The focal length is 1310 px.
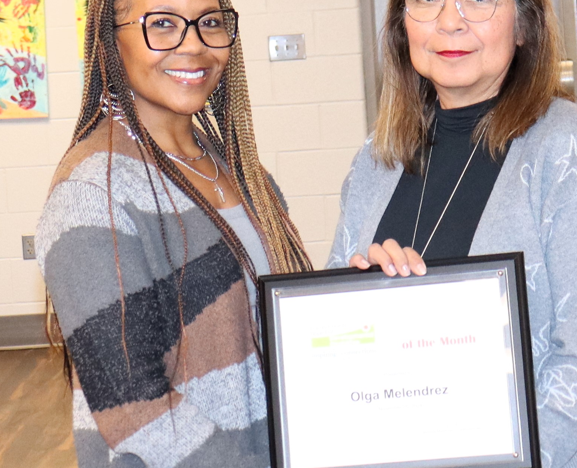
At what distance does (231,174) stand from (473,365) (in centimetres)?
41

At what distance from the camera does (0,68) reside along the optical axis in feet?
21.8

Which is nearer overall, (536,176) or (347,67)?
(536,176)

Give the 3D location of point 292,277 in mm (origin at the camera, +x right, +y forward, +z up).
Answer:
(4, 1364, -46)

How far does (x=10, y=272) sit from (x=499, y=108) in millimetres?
5531

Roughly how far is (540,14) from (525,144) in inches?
6.0

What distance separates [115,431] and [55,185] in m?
0.28

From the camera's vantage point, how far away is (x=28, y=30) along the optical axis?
262 inches

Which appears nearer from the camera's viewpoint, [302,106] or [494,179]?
[494,179]

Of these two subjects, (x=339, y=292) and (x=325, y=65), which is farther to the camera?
(x=325, y=65)

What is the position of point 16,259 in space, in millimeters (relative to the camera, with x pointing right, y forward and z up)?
(-1420, 6753, -129)

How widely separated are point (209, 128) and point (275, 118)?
17.0ft

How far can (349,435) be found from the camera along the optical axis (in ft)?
4.46

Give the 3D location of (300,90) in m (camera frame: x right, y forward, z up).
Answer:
(0.06, 6.82, 0.73)

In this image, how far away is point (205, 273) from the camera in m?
1.40

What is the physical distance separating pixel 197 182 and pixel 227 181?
0.09 meters

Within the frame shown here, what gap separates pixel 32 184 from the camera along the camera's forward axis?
677 cm

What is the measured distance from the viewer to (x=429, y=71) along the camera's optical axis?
153cm

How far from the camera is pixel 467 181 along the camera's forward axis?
1542mm

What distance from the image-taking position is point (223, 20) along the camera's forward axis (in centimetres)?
151

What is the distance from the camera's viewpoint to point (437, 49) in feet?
4.98
